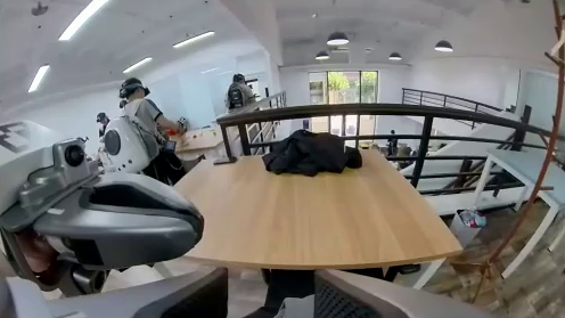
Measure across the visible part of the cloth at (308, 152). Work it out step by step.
Actual size ≈ 47.6 cm
Edges: (272, 150), (360, 156)
Size in the image = √((360 - 272)² + (156 - 150)²) = 88 px
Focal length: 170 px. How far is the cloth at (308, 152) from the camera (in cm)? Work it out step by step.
Depth = focal length × actual size / size in the image = 170 × 47.6 / 88 = 92.0 cm
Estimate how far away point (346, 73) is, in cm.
617.8
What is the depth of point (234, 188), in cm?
83.8
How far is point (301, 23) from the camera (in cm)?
407.7
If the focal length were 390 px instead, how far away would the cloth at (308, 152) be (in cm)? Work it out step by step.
Depth = focal length × actual size / size in the image = 390 × 47.6 / 88 = 211.0 cm
